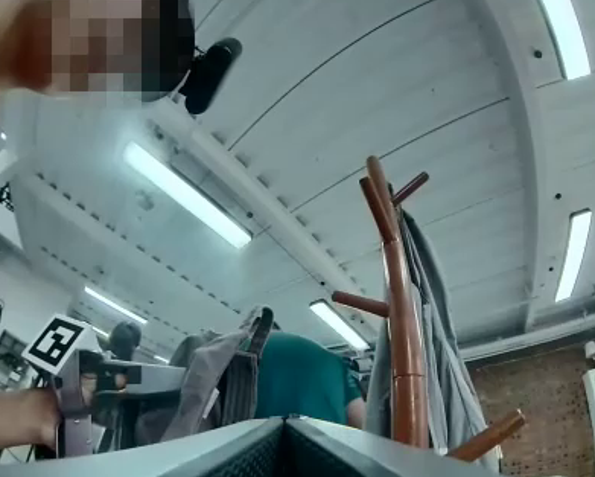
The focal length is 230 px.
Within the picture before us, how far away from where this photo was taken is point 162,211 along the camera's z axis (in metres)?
2.177

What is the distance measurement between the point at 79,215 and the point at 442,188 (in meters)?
3.823

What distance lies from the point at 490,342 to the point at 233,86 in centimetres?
433.2

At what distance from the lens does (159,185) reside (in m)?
1.557

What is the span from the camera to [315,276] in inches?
98.54

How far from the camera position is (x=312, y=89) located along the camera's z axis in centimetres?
140.2

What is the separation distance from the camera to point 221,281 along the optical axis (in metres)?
2.834

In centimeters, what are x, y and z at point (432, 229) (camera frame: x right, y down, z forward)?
(119.6, -12.0, 191.8)

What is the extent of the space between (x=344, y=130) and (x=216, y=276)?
2.179 m

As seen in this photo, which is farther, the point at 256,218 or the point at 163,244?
the point at 163,244

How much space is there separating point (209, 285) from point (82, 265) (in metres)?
2.417

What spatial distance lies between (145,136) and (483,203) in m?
2.787

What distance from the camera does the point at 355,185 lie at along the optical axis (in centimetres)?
179.0

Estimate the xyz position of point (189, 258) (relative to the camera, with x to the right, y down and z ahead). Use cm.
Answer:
(-130.1, 20.3, 261.8)

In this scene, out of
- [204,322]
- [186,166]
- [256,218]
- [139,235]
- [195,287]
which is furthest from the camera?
[204,322]

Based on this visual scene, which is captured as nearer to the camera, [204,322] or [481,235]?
[481,235]

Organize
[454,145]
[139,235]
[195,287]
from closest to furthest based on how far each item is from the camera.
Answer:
1. [454,145]
2. [139,235]
3. [195,287]

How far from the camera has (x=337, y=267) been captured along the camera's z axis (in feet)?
7.607

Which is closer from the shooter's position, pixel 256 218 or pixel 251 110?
pixel 251 110

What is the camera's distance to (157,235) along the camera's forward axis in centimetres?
241.5

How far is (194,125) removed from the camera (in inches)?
62.06

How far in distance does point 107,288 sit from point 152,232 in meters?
2.220

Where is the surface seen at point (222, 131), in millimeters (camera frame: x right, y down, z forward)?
(-534, -801, 1646)
